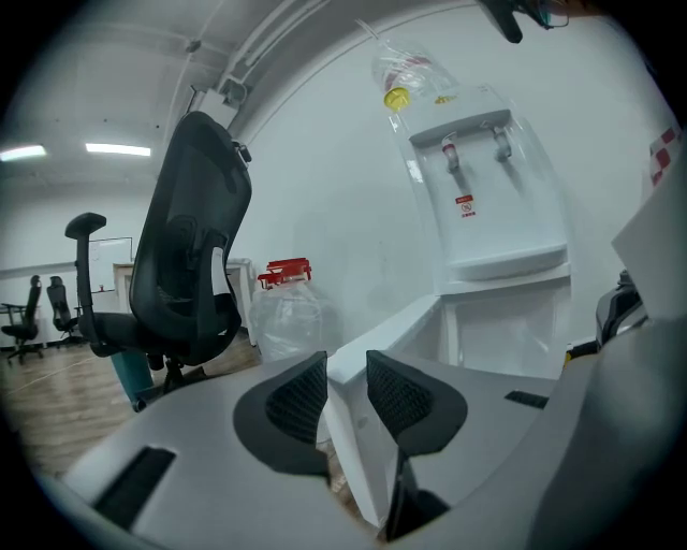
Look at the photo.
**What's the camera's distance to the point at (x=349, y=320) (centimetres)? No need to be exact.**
78 cm.

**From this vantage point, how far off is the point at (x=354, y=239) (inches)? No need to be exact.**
29 in.

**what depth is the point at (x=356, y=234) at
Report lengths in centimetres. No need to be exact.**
72 cm.

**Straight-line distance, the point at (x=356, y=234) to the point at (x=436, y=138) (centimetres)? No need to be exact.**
49 cm.

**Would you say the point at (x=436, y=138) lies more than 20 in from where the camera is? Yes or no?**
No.

